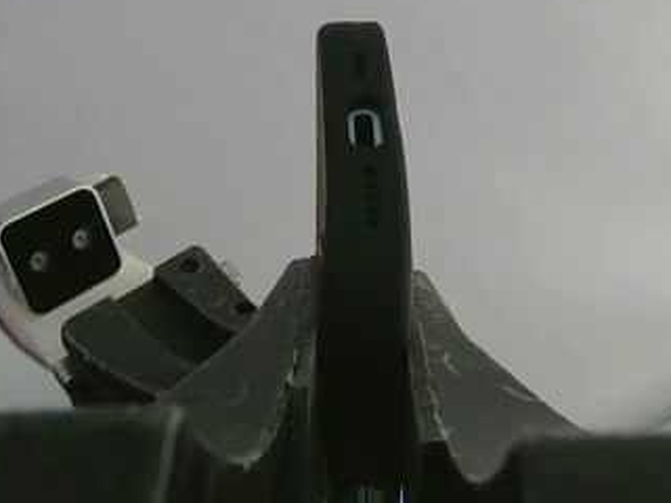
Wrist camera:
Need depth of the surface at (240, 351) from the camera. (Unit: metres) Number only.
0.102
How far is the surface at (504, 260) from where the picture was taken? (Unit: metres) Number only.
0.897
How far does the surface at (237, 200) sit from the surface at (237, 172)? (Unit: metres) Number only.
0.029
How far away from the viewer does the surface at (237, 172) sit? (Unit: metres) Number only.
0.837
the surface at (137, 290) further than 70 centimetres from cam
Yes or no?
No.
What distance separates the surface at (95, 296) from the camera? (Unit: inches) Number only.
13.1
